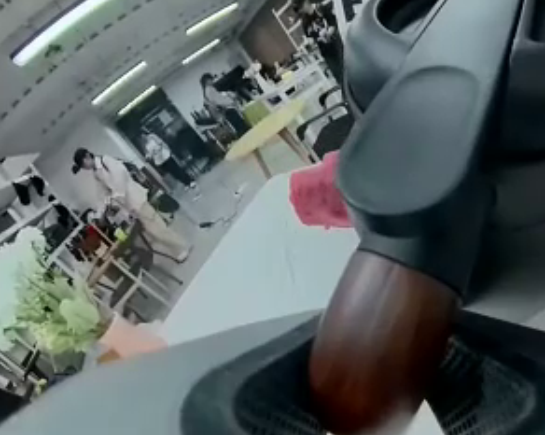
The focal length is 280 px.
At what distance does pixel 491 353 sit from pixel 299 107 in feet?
5.749

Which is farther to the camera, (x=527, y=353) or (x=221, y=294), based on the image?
(x=221, y=294)

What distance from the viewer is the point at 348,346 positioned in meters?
0.068

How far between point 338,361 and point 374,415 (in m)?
0.022

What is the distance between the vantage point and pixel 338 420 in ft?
0.251

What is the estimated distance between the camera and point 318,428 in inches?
3.35

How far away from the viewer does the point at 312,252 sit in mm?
420

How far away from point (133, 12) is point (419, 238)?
495.3cm

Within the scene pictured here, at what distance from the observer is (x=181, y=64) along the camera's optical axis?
16.962ft

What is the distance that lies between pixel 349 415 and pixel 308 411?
0.016 metres

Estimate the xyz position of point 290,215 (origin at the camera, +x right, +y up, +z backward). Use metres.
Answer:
(0.033, 0.003, -0.553)

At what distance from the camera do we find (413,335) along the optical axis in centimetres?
6.2

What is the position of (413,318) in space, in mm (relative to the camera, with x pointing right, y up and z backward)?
(32, -26, -61)

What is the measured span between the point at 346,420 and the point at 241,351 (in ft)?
0.119

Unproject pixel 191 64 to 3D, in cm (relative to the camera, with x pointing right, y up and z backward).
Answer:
(-171.5, 283.2, -516.2)

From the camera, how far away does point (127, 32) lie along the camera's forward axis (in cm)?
398.1

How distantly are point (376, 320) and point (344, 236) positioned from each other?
1.110 feet

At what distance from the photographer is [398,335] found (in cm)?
6.2

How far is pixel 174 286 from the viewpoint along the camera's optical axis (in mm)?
2893
